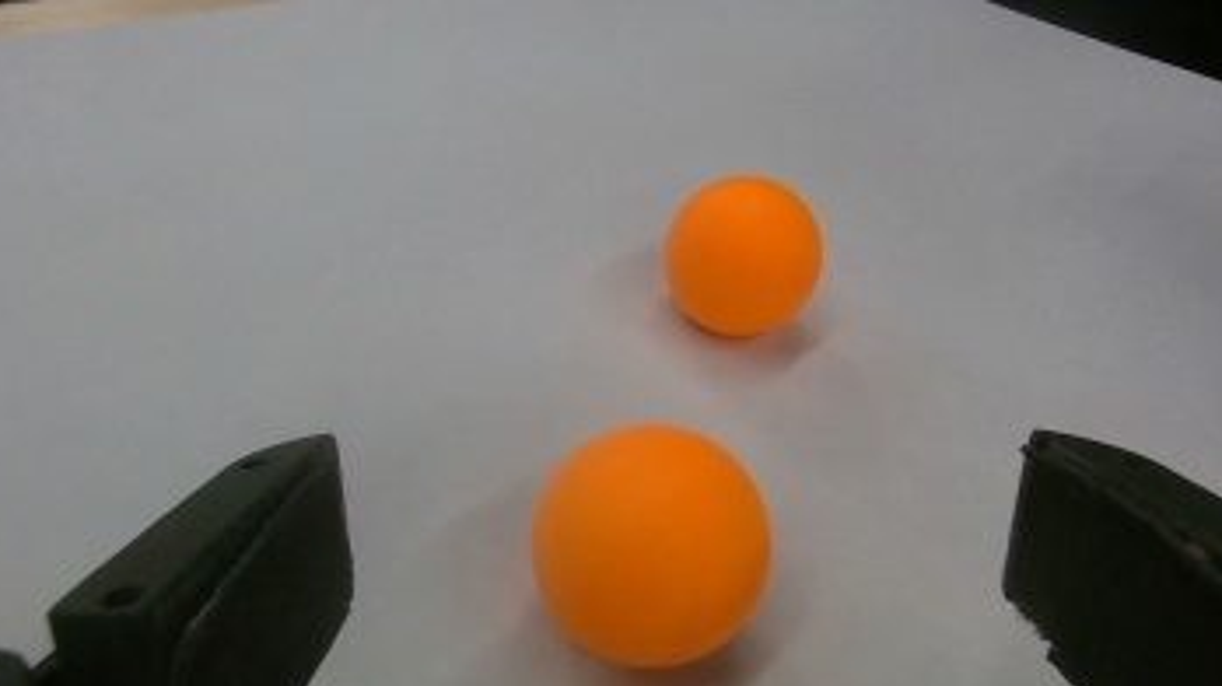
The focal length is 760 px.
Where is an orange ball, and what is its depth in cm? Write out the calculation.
Pixel: (649, 540)
Opposite edges: (651, 425), (651, 666)
Span in the image = 666 - 425 = 241 px
Actual span ~ 3.8 cm
Distance from the camera = focal length * actual span / span in the image = 760 * 3.8 / 241 = 12.0 cm
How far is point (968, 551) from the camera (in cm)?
16.1
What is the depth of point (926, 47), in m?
0.384
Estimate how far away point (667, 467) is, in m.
0.116
